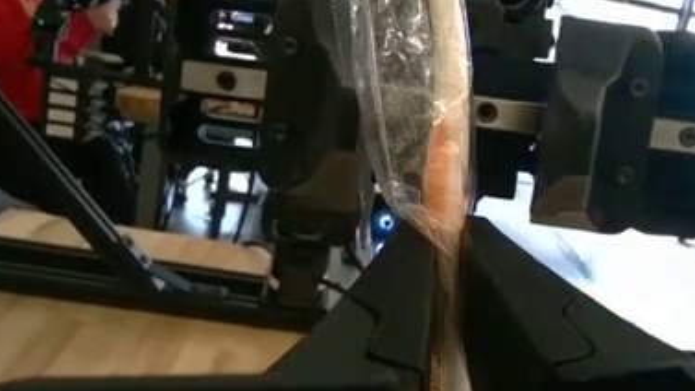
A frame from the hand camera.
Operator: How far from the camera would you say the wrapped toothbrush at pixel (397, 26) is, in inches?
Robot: About 3.9 inches.
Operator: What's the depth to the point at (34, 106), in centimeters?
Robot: About 167.6 centimeters.
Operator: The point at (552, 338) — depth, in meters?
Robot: About 0.063 meters.
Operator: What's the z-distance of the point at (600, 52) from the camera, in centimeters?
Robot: About 15.6 centimeters.
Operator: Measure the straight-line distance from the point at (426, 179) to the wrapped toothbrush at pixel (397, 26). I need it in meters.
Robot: About 0.027 meters.
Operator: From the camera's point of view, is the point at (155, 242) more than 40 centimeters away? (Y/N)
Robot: Y.
